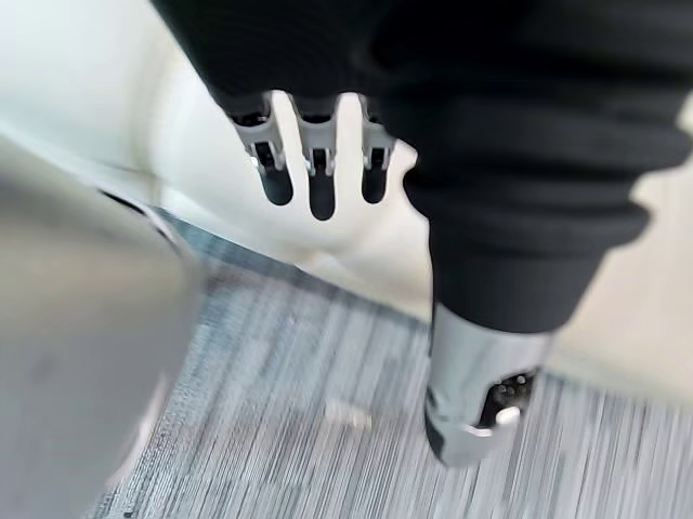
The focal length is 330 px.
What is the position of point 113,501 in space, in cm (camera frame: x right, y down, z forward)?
(-34.5, 32.9, 46.5)

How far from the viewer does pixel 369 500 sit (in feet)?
2.102

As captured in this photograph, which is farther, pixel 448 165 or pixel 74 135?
pixel 74 135

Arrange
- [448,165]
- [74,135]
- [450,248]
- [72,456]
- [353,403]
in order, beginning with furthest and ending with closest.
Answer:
[353,403] → [74,135] → [72,456] → [450,248] → [448,165]

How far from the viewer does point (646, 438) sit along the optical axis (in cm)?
113.7

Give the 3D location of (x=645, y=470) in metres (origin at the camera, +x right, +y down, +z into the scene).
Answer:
(0.998, 0.695, 1.127)

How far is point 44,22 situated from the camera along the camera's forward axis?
193mm

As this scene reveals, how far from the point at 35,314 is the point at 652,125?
0.731 feet

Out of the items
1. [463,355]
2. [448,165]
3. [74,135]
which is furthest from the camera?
[74,135]

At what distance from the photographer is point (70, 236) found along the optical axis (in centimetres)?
16.7

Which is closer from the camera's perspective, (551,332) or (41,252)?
(551,332)

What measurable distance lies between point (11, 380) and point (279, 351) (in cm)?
43.4

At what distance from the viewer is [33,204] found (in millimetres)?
151

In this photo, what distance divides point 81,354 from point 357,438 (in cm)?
55.0

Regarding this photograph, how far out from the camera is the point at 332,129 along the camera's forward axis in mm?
132

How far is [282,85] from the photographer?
0.068 meters

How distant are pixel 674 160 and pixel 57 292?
0.231 m

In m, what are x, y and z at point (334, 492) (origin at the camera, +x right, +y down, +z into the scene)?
(-0.041, 0.410, 0.606)

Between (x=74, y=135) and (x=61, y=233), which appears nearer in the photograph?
(x=61, y=233)

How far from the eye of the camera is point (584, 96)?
48mm

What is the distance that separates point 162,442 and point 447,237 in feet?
1.902

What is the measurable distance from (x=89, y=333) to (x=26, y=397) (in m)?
0.040

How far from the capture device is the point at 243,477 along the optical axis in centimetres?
53.7
